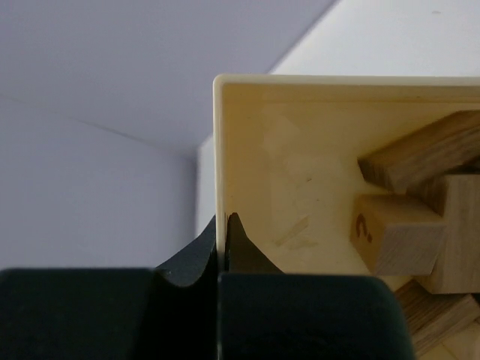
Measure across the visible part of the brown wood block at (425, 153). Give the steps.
True span: about 2.7 cm
Edges: (415, 131), (435, 174)
Apparent span = sqrt((435 - 415)^2 + (174 - 131)^2) = 47 px
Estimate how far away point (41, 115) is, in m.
0.564
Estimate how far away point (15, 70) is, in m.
0.507
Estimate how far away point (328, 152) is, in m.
0.168
